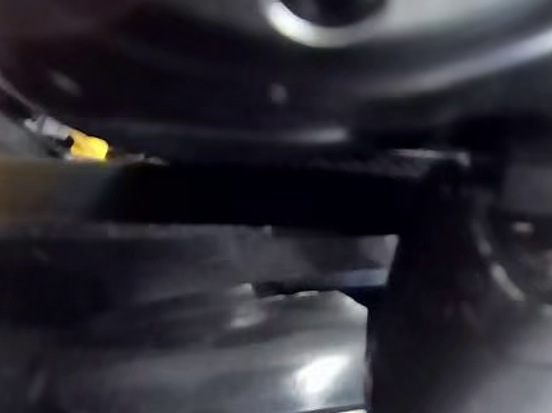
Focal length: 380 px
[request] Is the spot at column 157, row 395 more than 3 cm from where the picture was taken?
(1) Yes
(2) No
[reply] 1
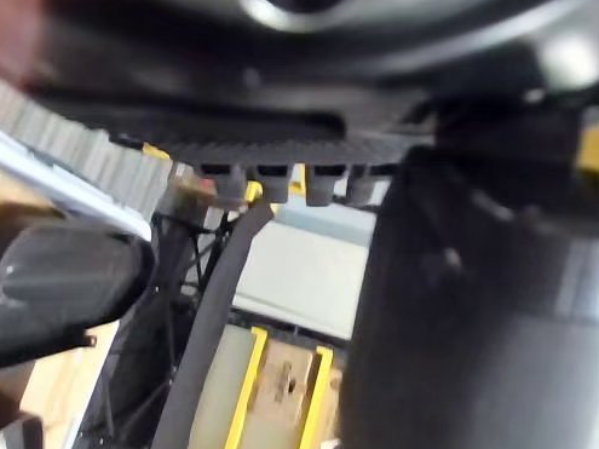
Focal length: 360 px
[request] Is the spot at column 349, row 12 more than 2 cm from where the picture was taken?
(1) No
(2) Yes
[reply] 2
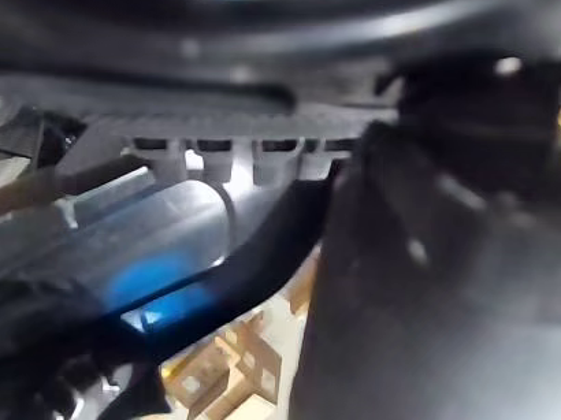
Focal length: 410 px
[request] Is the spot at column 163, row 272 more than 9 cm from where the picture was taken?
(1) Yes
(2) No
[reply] 1
